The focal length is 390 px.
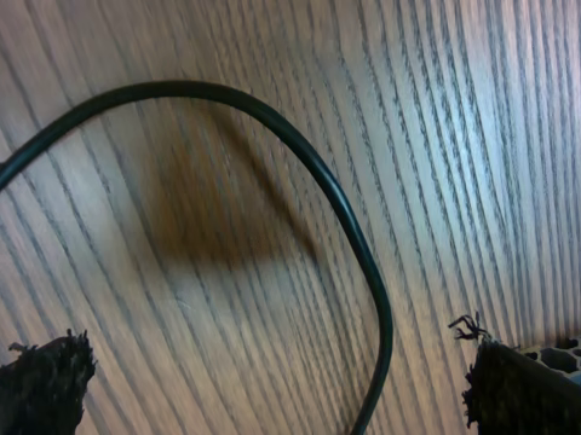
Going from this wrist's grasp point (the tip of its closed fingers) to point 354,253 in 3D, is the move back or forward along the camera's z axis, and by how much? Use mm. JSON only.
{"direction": "forward", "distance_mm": 56}

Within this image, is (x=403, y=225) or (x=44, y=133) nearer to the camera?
(x=44, y=133)

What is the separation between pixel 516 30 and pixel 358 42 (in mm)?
60

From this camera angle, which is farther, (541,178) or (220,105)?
(541,178)

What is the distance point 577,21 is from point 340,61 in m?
0.092

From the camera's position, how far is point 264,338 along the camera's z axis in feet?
0.522

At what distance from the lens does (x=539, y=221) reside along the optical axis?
165mm

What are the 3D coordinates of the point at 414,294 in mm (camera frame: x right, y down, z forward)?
(52, 32, 165)

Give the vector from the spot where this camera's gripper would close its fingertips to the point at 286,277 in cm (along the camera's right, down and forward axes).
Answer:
(0.0, -1.1, 5.9)

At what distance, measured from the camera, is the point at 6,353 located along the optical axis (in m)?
0.144

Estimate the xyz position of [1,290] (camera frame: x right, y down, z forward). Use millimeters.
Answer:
(-104, 26, 138)

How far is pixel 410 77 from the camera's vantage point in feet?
0.466

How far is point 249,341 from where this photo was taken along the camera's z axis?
0.158 meters

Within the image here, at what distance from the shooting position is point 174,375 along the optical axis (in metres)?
0.157

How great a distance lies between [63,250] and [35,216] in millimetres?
15

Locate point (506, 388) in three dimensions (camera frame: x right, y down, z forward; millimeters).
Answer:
(45, 36, 82)

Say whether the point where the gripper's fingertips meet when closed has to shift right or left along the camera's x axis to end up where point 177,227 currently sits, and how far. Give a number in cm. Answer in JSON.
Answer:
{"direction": "left", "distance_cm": 3.9}

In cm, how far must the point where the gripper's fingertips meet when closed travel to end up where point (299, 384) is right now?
8.1

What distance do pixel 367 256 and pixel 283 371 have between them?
0.061 m

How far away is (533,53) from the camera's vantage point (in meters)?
0.146

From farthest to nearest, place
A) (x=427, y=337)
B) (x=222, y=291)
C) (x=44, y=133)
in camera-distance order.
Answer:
(x=427, y=337), (x=222, y=291), (x=44, y=133)

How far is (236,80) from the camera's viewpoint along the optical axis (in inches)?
5.22

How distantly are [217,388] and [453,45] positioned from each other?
0.161 metres

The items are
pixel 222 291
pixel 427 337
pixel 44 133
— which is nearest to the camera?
pixel 44 133

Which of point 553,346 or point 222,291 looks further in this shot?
point 553,346

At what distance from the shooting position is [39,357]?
0.076 meters
